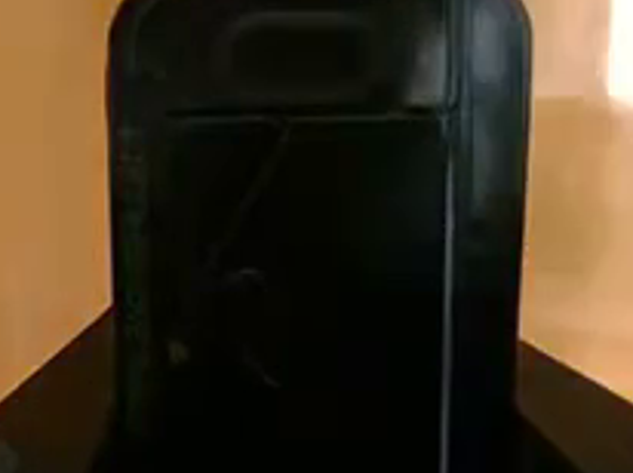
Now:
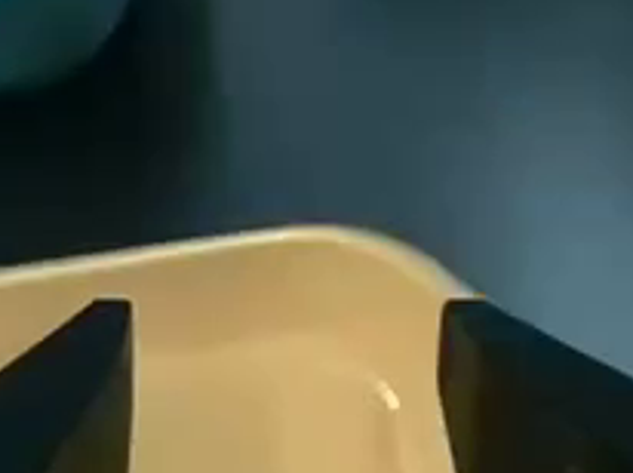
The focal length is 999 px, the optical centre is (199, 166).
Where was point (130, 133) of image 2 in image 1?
out of view
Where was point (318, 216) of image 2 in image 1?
out of view
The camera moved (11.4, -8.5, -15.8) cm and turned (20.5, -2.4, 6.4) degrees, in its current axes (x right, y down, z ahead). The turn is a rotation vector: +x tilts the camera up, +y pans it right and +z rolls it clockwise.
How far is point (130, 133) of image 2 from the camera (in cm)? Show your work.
Same point in image 1: out of view, so can't triangulate
Depth: about 37.1 cm
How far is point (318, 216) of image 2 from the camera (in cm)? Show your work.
Same point in image 1: out of view, so can't triangulate
Depth: about 35.1 cm
